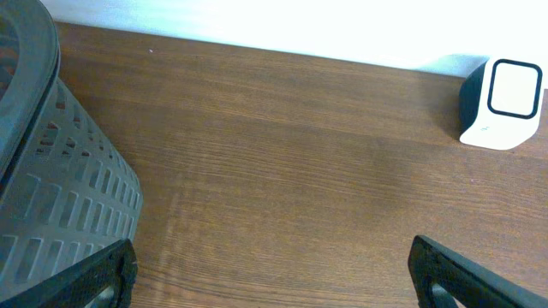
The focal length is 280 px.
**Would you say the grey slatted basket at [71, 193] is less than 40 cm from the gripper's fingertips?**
yes

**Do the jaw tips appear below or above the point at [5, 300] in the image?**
above

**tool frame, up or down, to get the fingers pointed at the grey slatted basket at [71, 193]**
down

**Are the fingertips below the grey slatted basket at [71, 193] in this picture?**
yes

